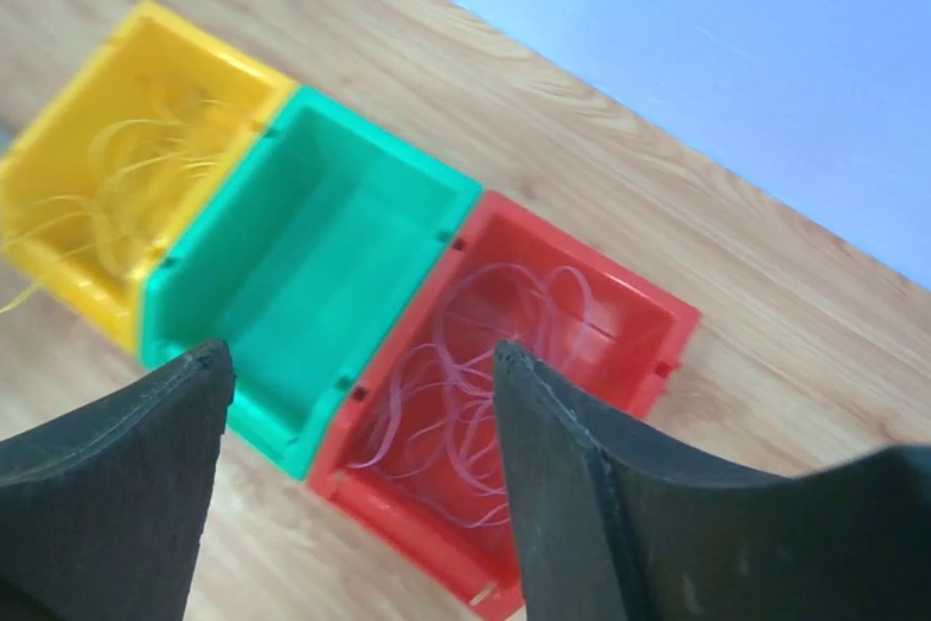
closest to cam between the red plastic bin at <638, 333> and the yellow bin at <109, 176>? red plastic bin
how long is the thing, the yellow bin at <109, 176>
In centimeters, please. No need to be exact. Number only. 18
